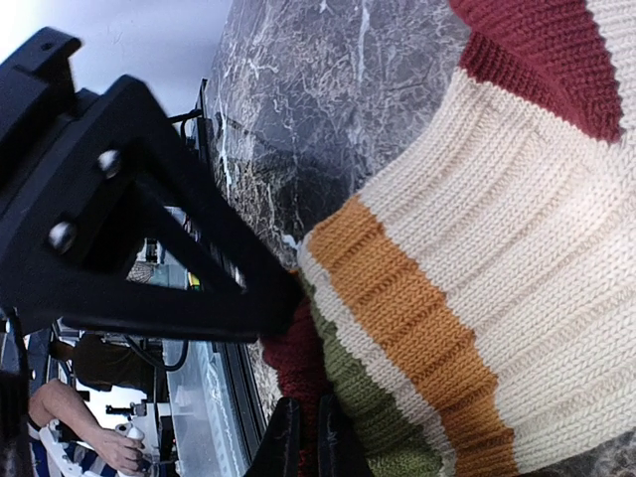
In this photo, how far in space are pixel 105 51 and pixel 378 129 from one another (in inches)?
20.39

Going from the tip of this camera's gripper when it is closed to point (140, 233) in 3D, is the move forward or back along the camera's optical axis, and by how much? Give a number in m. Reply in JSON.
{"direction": "forward", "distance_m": 0.026}

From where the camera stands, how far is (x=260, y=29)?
22.4 centimetres

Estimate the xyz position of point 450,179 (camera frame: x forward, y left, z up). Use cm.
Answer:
(6.9, -3.1, 1.3)

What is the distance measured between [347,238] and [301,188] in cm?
6.5

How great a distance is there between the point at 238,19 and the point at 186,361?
38.9 cm

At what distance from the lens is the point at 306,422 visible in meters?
0.08

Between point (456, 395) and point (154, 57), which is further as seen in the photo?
point (154, 57)

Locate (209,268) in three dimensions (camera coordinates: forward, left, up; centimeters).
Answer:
(12.6, 3.8, -1.1)

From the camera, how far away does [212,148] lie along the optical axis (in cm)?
32.2

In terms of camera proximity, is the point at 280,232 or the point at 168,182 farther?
the point at 280,232

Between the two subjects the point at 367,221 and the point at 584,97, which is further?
the point at 367,221

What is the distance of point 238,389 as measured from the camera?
20.7 centimetres

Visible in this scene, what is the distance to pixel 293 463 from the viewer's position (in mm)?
64

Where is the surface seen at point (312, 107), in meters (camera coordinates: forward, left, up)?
(0.140, -0.002, 0.057)

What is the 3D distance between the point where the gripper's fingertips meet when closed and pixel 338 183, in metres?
0.08

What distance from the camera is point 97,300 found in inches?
2.76

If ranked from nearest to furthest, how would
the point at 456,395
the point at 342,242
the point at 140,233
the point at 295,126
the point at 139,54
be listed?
1. the point at 456,395
2. the point at 342,242
3. the point at 140,233
4. the point at 295,126
5. the point at 139,54

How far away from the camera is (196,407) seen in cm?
32.5

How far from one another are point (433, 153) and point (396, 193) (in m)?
0.01

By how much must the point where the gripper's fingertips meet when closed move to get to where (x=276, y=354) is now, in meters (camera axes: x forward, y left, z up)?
(0.005, 0.010, 0.017)

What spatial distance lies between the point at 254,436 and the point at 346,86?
0.19 meters

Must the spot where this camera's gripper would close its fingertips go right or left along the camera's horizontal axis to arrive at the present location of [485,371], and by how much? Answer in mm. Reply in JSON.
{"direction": "right", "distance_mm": 35}

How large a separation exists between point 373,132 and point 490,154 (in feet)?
0.15

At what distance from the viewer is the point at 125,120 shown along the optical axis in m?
0.08

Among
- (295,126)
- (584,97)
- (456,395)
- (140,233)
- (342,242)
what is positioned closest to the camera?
(584,97)

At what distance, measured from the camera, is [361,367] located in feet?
0.26
